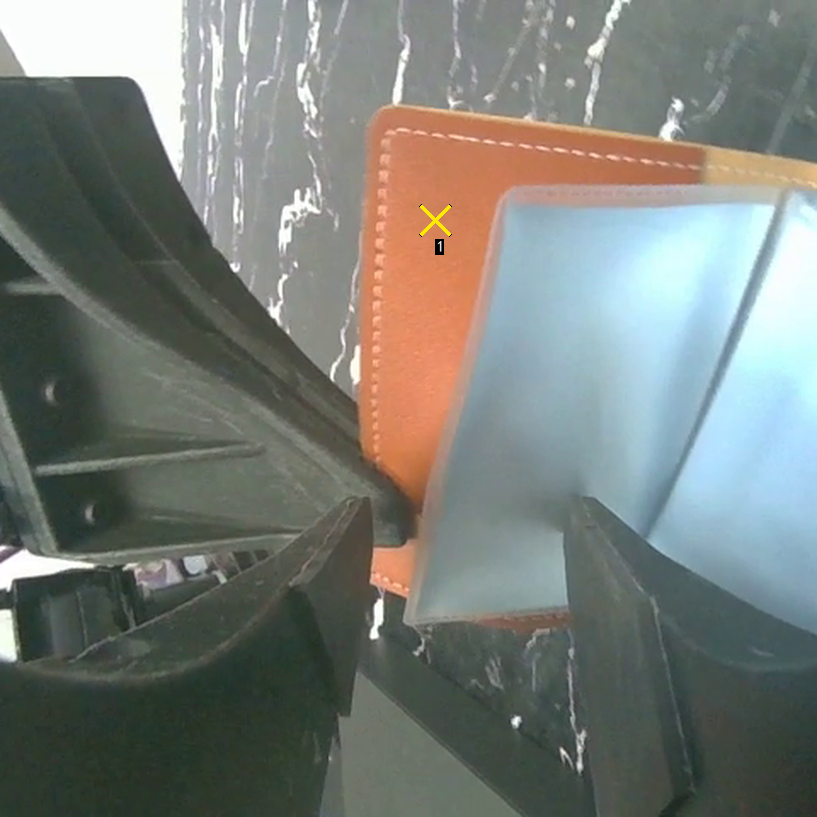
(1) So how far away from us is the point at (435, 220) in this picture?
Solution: About 5.1 inches
